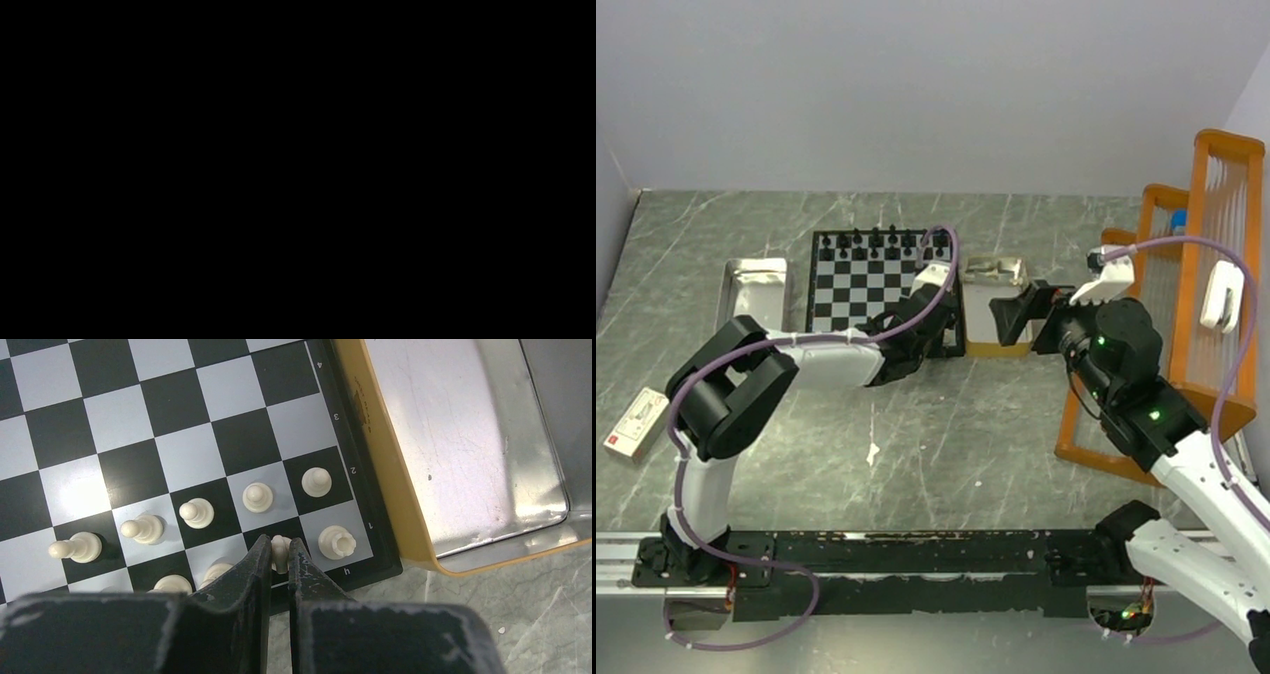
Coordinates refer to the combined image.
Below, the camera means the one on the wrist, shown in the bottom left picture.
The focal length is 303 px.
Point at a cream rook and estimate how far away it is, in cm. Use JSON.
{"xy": [337, 541], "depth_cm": 15.6}
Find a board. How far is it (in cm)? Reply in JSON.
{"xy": [174, 422], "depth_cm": 16.5}
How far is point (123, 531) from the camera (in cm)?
13.6
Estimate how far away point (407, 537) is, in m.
0.151
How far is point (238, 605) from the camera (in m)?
0.070
